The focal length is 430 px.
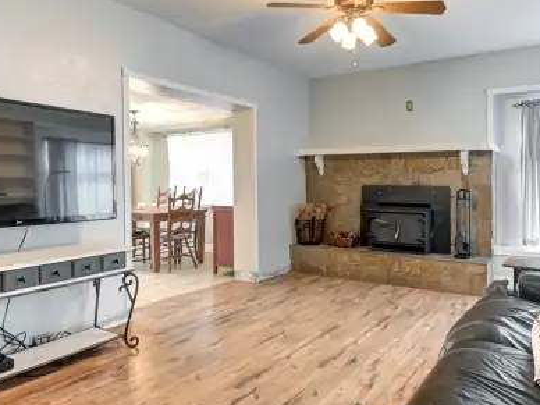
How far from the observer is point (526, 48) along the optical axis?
4195mm

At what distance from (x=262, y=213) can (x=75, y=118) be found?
7.98 ft

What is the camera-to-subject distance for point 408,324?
11.1 feet

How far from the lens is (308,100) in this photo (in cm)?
585

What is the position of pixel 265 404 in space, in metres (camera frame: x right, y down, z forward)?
(-0.01, 1.06, 2.29)

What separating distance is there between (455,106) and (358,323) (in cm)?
279

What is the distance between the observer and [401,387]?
7.70 ft

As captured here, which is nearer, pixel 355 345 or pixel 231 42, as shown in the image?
pixel 355 345

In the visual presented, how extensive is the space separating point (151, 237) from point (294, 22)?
3.69 metres

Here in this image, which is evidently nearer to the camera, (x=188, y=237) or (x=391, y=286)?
(x=391, y=286)

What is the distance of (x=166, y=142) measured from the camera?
27.8ft

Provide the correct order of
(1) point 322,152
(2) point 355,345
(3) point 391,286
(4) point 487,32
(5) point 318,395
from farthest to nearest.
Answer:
(1) point 322,152 → (3) point 391,286 → (4) point 487,32 → (2) point 355,345 → (5) point 318,395

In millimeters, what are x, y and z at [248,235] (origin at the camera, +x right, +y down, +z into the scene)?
(-221, 392, 5149)

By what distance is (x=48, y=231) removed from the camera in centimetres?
323

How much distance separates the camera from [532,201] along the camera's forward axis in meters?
4.28

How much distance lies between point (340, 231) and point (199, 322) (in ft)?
8.12

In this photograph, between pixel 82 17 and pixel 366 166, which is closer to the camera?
pixel 82 17

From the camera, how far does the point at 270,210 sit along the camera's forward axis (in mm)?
5302

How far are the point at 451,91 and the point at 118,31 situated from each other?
3414 millimetres

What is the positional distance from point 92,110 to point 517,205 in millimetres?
4257

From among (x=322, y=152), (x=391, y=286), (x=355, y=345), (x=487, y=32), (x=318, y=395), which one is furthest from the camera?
(x=322, y=152)

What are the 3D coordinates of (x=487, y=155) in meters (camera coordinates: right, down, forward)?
(2.40, -0.52, 4.43)

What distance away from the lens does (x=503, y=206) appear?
14.9ft
